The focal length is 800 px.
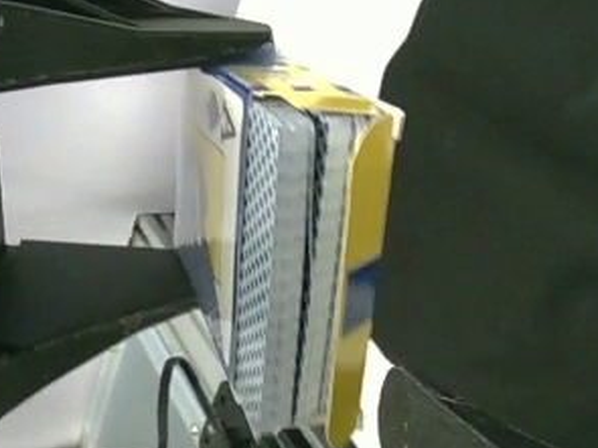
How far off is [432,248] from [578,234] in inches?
3.17

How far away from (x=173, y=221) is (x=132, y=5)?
477 mm

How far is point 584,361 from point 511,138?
10.1cm

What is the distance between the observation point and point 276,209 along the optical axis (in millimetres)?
139

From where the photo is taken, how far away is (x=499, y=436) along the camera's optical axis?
10.9cm

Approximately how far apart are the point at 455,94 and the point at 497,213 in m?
0.063

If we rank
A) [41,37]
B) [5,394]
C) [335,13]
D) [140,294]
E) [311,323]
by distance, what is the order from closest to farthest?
[311,323], [41,37], [5,394], [140,294], [335,13]

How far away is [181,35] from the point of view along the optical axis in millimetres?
188

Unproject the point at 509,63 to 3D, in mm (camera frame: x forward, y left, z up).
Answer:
(370, -91, 69)

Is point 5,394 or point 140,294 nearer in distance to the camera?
point 5,394

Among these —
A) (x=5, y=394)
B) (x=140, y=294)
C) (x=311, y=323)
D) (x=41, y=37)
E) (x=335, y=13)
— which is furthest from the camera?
(x=335, y=13)

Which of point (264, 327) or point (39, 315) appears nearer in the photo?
point (264, 327)

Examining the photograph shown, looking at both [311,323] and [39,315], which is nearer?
[311,323]

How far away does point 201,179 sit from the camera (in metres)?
0.197

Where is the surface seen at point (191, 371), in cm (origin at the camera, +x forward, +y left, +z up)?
(58.8, 8.1, -11.1)

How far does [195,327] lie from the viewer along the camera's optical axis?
23.65 inches

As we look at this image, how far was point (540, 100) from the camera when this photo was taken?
0.356m

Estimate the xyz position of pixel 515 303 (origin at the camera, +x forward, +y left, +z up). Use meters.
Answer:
(0.363, -0.094, -0.035)

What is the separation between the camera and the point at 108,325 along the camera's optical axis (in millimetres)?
209

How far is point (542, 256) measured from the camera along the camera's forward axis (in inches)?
13.86

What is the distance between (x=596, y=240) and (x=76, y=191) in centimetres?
42.6

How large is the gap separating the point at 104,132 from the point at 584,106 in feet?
1.260

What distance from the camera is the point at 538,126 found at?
1.170 ft
